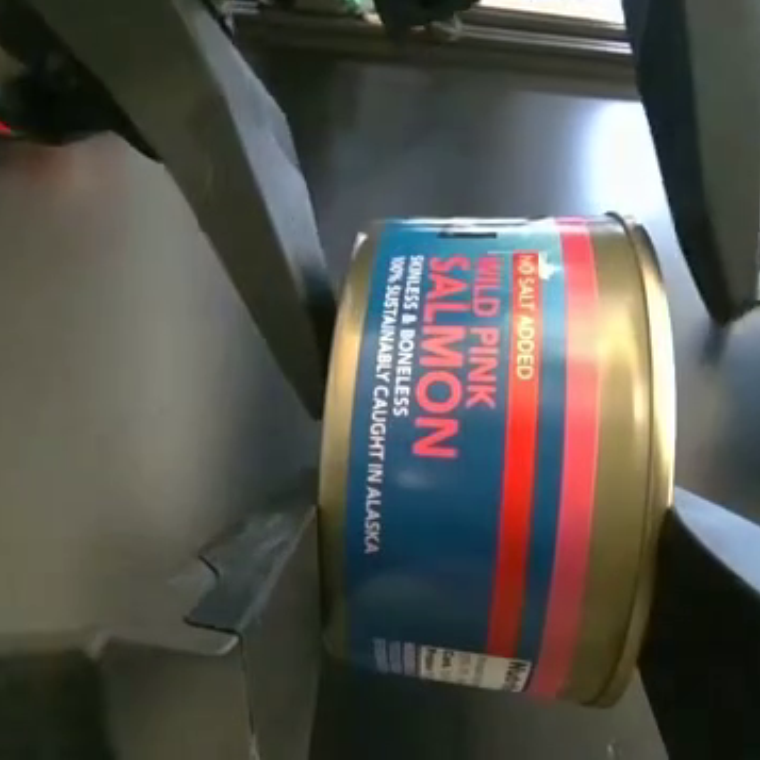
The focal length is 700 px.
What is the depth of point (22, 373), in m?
0.212
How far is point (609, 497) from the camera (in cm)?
8.3
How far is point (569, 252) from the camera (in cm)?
9.3
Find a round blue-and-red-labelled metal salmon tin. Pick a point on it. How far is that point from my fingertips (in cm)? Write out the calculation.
Where the fingertips would meet: at (486, 497), depth ≈ 10.9 cm
Round blue-and-red-labelled metal salmon tin: at (492, 450), depth ≈ 8.4 cm
Forward = object depth - fingertip depth = 8.4 - 10.9 = -2.5 cm
Right of the fingertips ≈ -0.2 cm
Down from the fingertips ≈ -1.0 cm
Distance = √(forward² + right² + down²) = √((-2.5)² + (-0.2)² + (-1.0)²) = 2.7 cm
